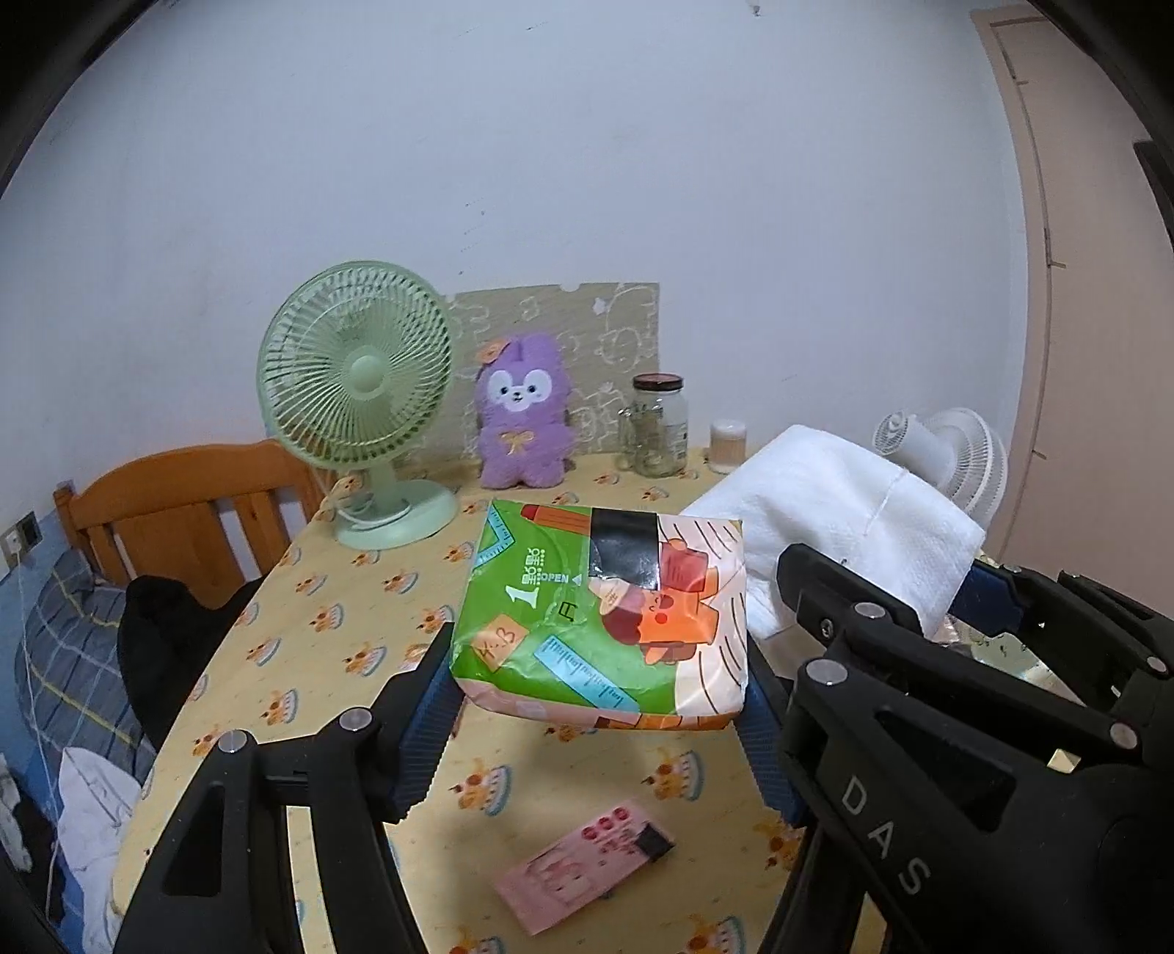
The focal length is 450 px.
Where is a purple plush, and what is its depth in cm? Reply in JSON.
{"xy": [523, 389], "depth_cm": 60.5}
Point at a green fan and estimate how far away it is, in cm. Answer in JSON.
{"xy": [356, 352], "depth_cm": 37.1}
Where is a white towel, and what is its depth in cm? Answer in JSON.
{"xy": [813, 488], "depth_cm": 13.0}
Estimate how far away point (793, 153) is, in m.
0.543
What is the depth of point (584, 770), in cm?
24.9
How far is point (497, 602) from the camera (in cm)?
10.7
